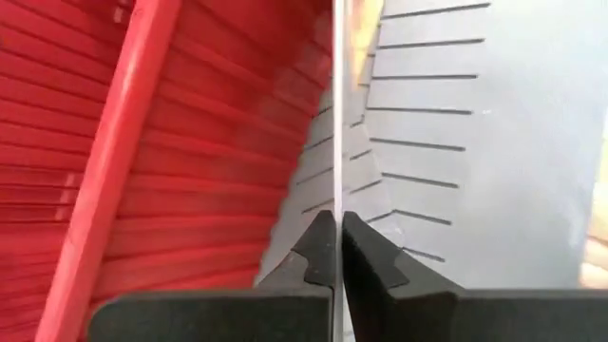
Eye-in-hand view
Operator: What's the camera's distance to pixel (477, 69)?
Robot: ~255 mm
Operator: Which is nearest the camera out of pixel (453, 68) and pixel (540, 219)?
Robot: pixel (540, 219)
Operator: How far is pixel (446, 185) from where the picture was taken?
Robot: ~261 mm
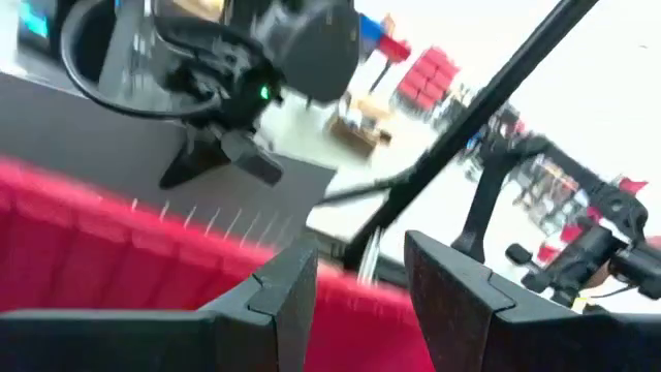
Operator: What's the camera's distance to pixel (102, 339)?
Robot: ~34 mm
Operator: Which is nearest the camera out of pixel (546, 45) and pixel (289, 323)?
Robot: pixel (289, 323)
Operator: How far is pixel (505, 308) from where the picture was taken?
Robot: ~58 mm
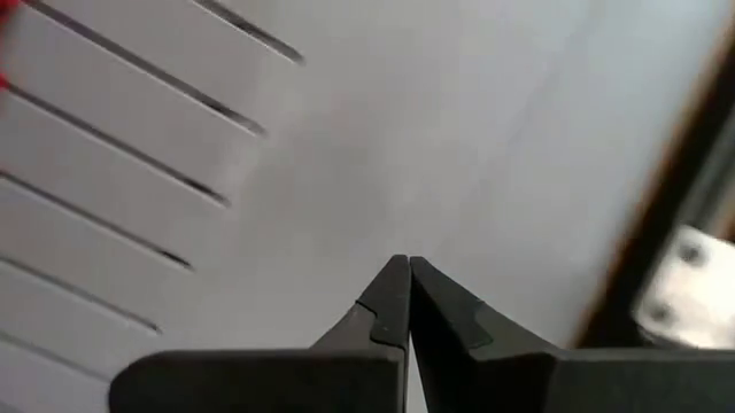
Operator: What's the camera's distance to pixel (271, 242)?
Robot: ~162 mm
Operator: Which is nearest the camera out of pixel (66, 235) and pixel (709, 115)?
Robot: pixel (66, 235)
Operator: How far is pixel (456, 178) from where the picture was taken?
Robot: ~167 mm
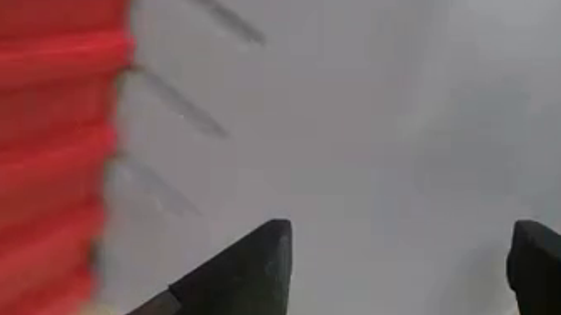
Operator: What's the camera's distance to pixel (271, 235)?
Robot: ~99 mm
Operator: Which is nearest the camera out of pixel (172, 222) and pixel (498, 189)?
Robot: pixel (498, 189)
Operator: How far is pixel (408, 5) from where the picture was taken?
Robot: ~121 mm
